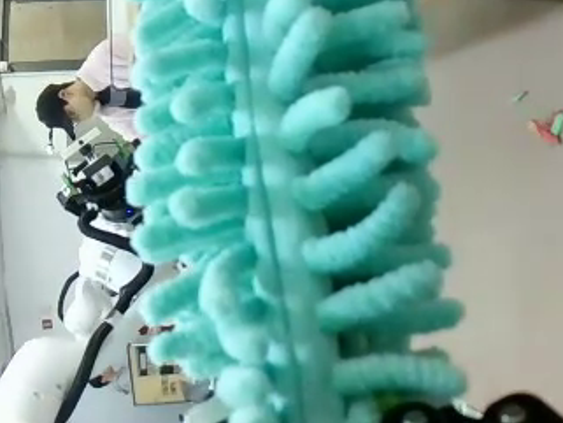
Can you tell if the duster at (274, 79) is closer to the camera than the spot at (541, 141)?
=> Yes
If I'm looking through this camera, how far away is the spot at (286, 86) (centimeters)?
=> 11.3
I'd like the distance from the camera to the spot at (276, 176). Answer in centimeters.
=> 11.2
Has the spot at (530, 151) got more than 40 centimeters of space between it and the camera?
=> Yes
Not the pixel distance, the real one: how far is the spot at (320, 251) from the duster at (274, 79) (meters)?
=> 0.032
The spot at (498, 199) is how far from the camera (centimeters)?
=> 59.8
